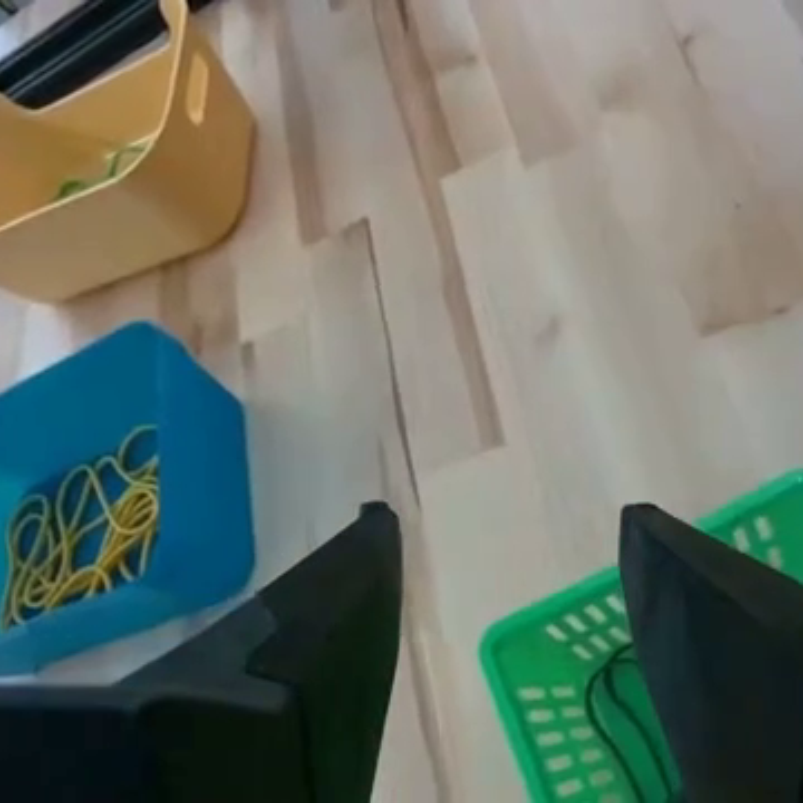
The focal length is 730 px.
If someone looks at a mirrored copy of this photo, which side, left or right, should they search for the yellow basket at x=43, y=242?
Right.

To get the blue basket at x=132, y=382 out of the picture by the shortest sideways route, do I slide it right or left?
Left.

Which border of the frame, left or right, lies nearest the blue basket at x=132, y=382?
Left.

